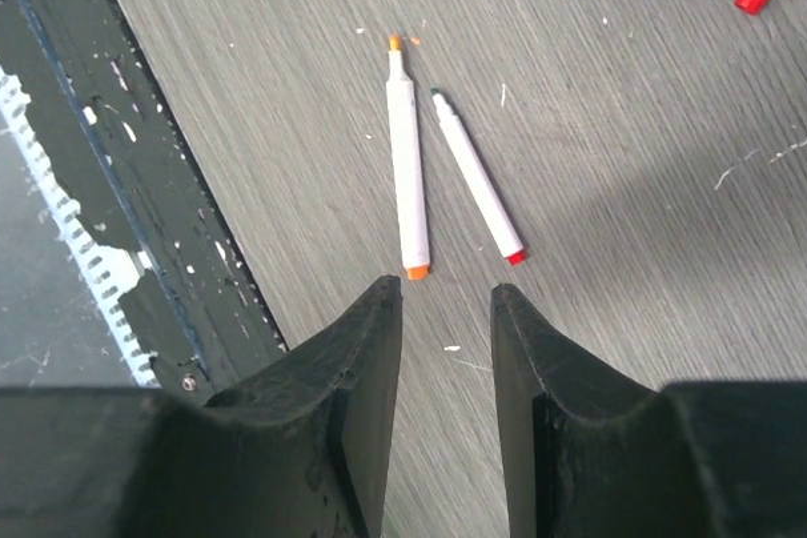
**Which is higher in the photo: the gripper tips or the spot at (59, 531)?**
The gripper tips

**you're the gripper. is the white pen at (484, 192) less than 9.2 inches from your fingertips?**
Yes

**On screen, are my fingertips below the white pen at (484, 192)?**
Yes

